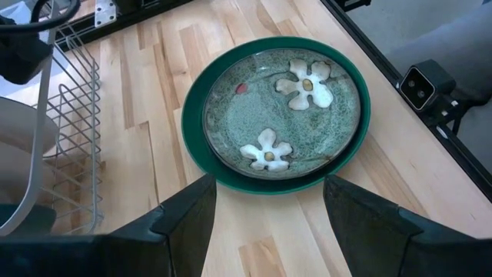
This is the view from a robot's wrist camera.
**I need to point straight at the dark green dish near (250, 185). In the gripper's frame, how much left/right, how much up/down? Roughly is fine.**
1 cm to the left and 10 cm down.

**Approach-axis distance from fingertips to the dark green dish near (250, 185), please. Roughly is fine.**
16 cm.

